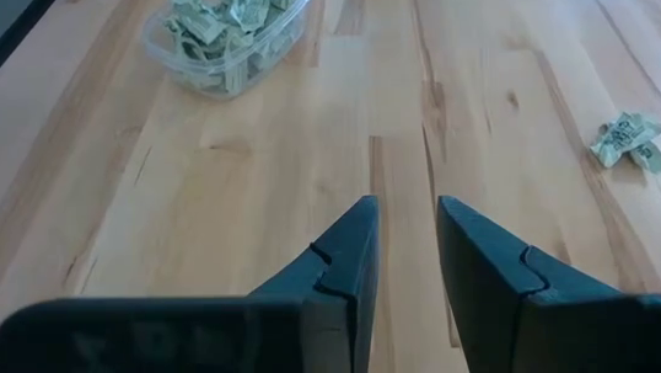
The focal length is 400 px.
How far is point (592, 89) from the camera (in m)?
0.36
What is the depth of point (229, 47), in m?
0.31
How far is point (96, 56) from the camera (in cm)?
35.8
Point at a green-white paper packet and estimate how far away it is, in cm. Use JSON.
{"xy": [633, 131], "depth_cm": 31.2}
